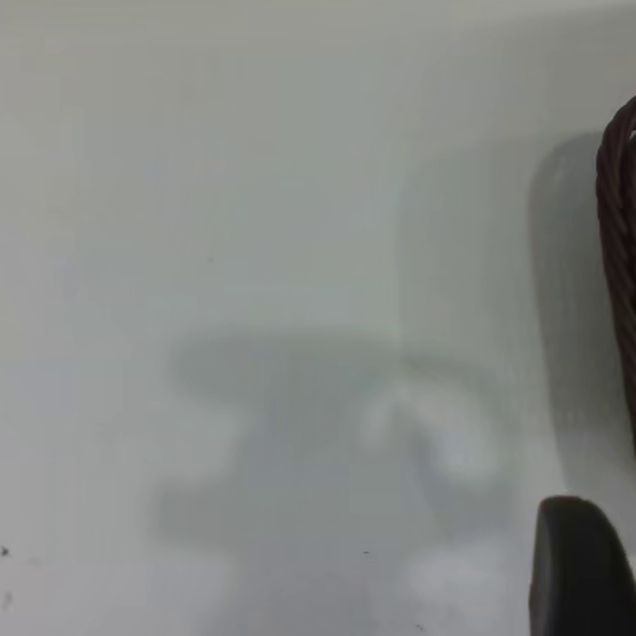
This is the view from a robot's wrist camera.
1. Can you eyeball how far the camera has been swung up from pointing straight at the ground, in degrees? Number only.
7
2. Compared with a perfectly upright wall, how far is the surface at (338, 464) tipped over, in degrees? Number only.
90
